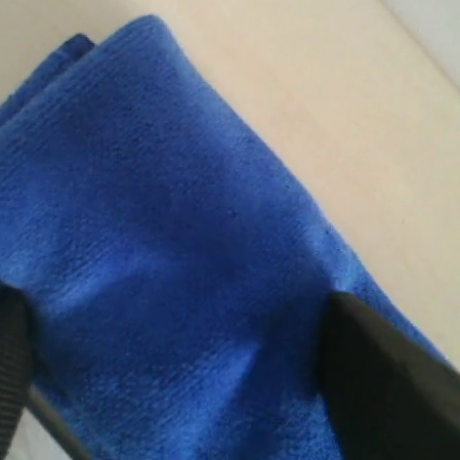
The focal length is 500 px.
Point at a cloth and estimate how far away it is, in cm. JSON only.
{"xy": [162, 225], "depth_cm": 10.7}
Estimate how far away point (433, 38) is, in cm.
16.1
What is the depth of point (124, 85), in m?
0.12
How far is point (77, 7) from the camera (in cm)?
13.6
